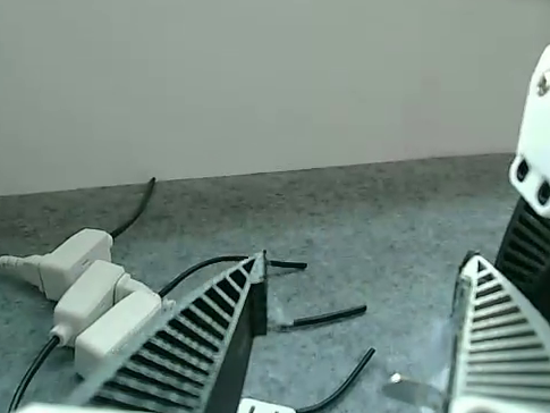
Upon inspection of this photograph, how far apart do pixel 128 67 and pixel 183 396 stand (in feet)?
1.306

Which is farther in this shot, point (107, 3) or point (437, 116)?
point (437, 116)

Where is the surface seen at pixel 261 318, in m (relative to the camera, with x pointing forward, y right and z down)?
(0.115, -0.003, 0.025)

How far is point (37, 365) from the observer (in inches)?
10.49

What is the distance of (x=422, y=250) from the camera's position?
16.84 inches

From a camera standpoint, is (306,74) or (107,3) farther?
(306,74)

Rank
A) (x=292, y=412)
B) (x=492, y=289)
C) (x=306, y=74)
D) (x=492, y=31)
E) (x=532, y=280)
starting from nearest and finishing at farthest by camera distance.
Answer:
1. (x=492, y=289)
2. (x=532, y=280)
3. (x=292, y=412)
4. (x=306, y=74)
5. (x=492, y=31)

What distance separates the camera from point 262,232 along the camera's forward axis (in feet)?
1.413

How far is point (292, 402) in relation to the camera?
0.277 metres

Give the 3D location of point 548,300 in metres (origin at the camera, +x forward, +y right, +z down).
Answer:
(0.129, 0.069, 0.024)

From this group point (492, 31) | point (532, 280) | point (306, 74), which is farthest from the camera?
point (492, 31)

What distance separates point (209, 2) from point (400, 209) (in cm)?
25.9

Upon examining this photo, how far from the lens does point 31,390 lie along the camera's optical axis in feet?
0.887

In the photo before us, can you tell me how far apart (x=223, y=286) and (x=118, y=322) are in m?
0.186

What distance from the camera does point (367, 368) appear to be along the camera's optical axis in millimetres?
303

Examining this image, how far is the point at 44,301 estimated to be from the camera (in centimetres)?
33.2

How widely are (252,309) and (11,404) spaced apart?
0.205 m

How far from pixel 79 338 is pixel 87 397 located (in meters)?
0.201

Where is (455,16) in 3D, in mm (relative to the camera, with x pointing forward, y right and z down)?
(551, 198, -209)

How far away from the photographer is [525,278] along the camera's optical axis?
0.130m

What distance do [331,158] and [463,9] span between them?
21.8 cm

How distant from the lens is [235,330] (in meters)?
0.102

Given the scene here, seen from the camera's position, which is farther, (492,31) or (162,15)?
(492,31)
